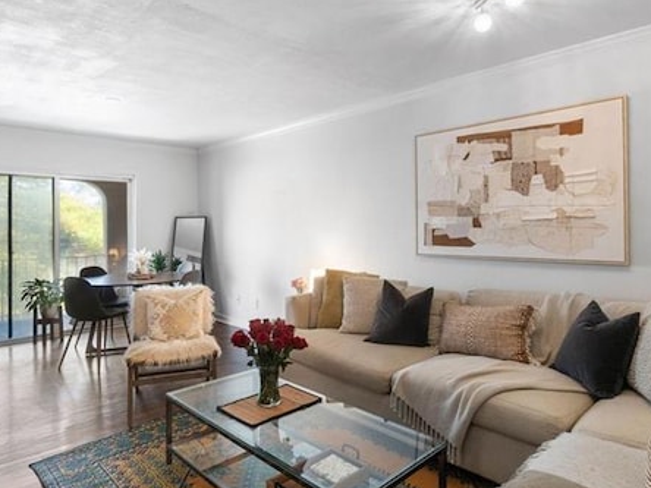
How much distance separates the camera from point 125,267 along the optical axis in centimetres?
603

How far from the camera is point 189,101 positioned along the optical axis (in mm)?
4063

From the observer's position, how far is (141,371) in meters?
3.09

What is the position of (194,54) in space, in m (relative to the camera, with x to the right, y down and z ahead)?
(-0.85, -1.23, 2.97)

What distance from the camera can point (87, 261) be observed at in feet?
18.9

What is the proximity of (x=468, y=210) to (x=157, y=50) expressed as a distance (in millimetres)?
2378

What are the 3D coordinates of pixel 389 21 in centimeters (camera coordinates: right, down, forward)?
(35, -122, 246)

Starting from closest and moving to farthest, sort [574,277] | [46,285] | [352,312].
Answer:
[574,277]
[352,312]
[46,285]

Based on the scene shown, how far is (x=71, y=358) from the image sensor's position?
14.7 ft

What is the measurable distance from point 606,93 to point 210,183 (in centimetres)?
491

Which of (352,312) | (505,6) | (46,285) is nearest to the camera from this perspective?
(505,6)

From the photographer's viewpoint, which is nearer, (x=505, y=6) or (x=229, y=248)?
(x=505, y=6)

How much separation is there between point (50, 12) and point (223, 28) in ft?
2.86

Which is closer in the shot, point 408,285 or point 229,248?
point 408,285

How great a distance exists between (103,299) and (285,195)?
226 centimetres

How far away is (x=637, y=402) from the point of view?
78.9 inches

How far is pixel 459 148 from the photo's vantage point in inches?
132

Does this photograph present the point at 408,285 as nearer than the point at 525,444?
No

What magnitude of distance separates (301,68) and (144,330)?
220 centimetres

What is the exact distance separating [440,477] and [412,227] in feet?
7.32

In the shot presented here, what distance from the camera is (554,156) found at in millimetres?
2846

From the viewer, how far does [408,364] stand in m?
2.71

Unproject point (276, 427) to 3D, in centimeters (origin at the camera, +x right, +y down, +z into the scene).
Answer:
(-23, 85, 208)
